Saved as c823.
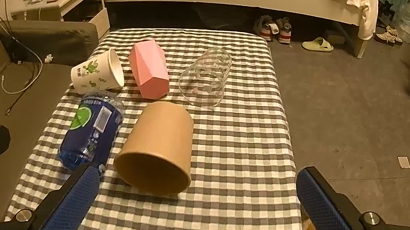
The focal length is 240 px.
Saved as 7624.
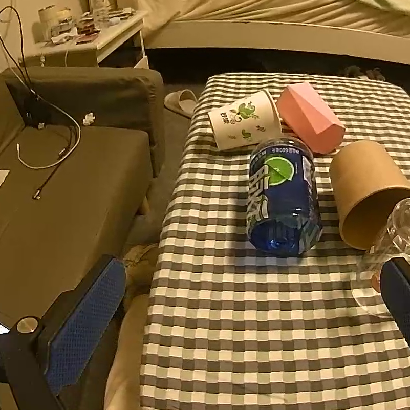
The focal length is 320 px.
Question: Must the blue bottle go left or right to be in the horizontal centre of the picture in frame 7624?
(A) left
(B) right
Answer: A

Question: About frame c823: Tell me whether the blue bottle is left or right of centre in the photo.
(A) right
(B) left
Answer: B

